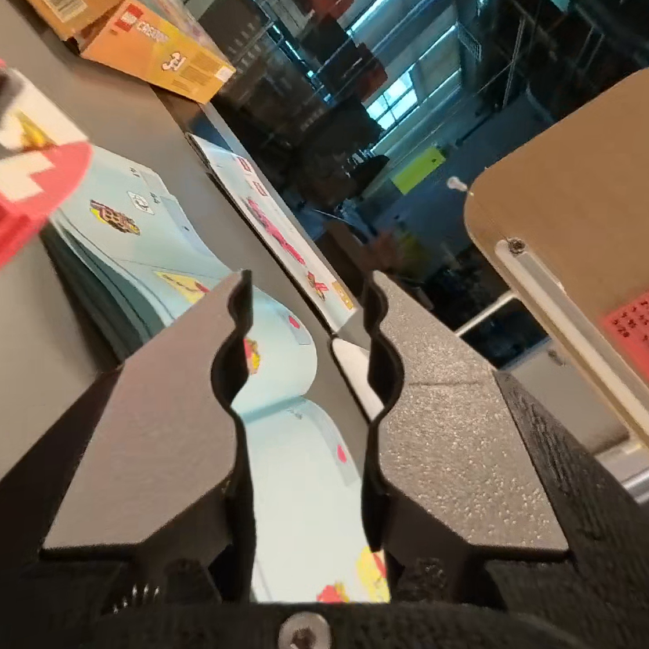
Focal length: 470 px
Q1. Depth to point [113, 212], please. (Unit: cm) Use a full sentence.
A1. Seen from the camera, point [113, 212] lies at a depth of 25.0 centimeters.

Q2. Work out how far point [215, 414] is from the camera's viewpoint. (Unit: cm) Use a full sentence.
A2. From where the picture was taken, point [215, 414] is about 8.4 centimeters away.

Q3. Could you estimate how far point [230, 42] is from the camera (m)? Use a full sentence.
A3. Seen from the camera, point [230, 42] lies at a depth of 3.421 meters.

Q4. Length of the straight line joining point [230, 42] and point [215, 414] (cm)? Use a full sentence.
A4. The estimated distance from point [215, 414] to point [230, 42] is 401.4 centimeters.

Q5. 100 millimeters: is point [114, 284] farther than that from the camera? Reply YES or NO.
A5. YES.

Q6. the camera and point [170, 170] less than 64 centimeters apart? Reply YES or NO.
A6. YES.

